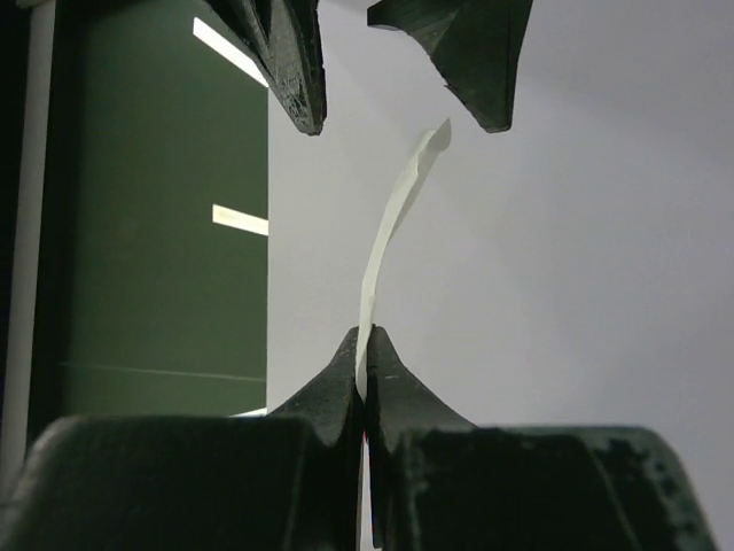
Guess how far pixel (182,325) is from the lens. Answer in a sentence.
In this image, the depth of pixel (182,325) is roughly 1.72 metres.
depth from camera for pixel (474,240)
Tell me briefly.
The depth at pixel (474,240) is 0.71 metres.
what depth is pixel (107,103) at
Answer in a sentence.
Seen from the camera, pixel (107,103) lies at a depth of 1.98 metres.
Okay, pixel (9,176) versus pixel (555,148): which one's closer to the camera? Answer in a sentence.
Between pixel (9,176) and pixel (555,148), the lens is nearest to pixel (555,148).
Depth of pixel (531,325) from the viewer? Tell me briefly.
Looking through the camera, pixel (531,325) is about 0.67 metres away.
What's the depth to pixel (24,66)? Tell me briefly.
Pixel (24,66) lies at roughly 2.22 metres from the camera.
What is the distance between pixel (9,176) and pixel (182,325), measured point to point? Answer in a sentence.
Measured in 3D, the distance from pixel (9,176) to pixel (182,325) is 1.32 metres.
